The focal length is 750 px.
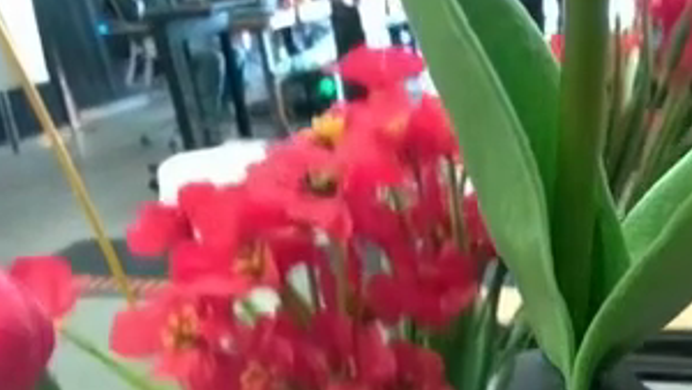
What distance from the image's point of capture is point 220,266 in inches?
7.62

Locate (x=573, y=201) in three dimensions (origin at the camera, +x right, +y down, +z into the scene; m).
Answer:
(0.029, 0.001, 0.094)

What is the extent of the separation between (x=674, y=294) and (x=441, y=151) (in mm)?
121

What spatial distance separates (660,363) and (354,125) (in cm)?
47.9

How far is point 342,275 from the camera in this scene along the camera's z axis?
0.198 m

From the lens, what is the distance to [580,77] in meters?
0.090

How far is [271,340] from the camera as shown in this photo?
0.624ft

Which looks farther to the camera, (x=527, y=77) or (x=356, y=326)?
(x=356, y=326)

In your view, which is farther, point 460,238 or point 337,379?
point 460,238

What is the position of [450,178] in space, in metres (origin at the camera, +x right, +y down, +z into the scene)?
(0.031, -0.005, 0.216)

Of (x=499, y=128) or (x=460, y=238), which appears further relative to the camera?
(x=460, y=238)

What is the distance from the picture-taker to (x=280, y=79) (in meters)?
4.037

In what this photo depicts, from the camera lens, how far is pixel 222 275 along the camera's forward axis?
7.57 inches

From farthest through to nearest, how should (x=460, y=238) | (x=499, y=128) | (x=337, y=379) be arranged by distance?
(x=460, y=238) > (x=337, y=379) > (x=499, y=128)

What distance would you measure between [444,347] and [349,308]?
1.62 inches

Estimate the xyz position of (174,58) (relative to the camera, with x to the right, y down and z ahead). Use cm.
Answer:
(-78.6, -63.6, 389.0)

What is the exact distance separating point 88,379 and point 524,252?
296.7 centimetres

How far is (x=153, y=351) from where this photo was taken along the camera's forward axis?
0.625ft

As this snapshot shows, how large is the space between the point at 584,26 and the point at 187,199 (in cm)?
15.3

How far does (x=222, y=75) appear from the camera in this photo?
13.049ft

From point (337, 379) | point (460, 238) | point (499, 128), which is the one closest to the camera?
point (499, 128)

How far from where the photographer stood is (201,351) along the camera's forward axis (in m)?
0.186
